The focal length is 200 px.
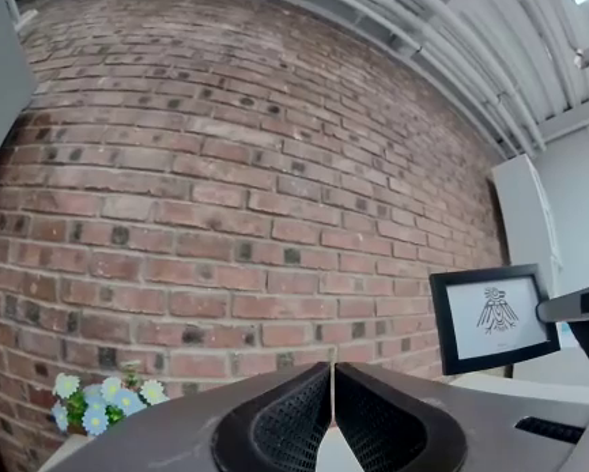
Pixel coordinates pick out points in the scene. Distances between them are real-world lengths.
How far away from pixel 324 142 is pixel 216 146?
29.4cm

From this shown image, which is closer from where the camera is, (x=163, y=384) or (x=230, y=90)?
(x=163, y=384)

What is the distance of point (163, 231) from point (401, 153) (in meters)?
0.794

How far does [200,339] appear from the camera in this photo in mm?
354

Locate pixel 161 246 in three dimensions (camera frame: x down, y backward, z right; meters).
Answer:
(0.016, -0.377, -0.260)

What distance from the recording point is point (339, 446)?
27.6cm

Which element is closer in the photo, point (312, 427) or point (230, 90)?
point (312, 427)

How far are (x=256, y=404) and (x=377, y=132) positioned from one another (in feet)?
2.703

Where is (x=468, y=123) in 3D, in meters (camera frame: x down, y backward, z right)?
(-0.951, -1.206, 1.317)

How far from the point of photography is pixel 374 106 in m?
0.728

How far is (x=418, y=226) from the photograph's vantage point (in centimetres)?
63.4

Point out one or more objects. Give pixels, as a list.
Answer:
- flowers (104, 401)

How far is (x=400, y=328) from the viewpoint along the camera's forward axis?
0.503 m

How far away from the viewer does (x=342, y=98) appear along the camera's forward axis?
2.193 feet

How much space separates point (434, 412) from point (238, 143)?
55.8cm

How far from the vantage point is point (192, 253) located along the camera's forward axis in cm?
39.5

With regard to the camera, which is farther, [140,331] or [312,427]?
[140,331]

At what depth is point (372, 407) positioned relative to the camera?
0.204 feet
